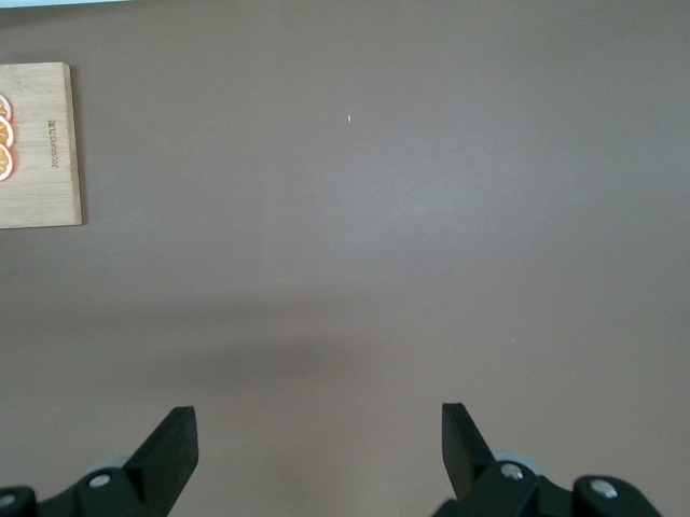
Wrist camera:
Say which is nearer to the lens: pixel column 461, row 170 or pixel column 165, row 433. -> pixel column 165, row 433
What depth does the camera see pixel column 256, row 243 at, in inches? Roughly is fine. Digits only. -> 25
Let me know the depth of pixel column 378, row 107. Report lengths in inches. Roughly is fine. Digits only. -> 24
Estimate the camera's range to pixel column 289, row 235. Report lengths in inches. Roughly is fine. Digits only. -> 25
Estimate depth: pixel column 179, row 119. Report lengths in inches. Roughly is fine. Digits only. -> 24
